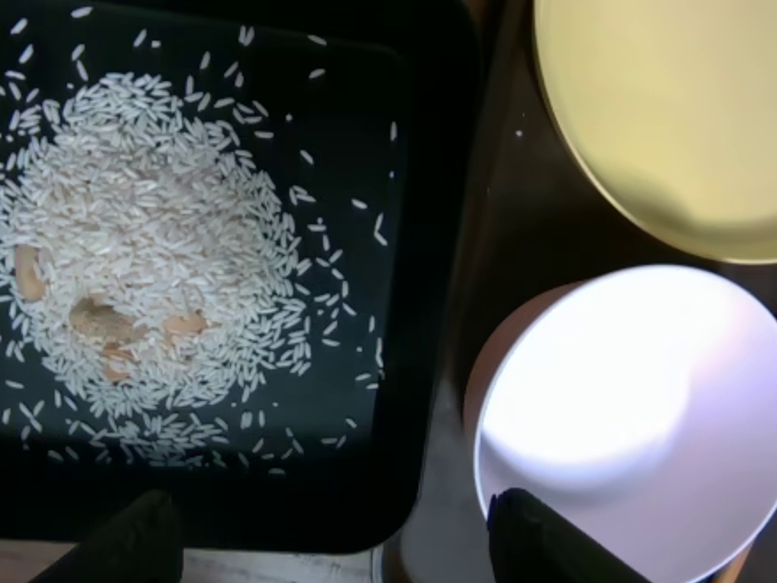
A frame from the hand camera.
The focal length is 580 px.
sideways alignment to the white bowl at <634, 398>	12.7 cm to the right
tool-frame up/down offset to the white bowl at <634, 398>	6.2 cm down
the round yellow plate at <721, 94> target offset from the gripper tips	15.3 cm to the right, then 5.3 cm up, then 16.7 cm forward
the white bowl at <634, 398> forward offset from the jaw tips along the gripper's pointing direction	12.8 cm
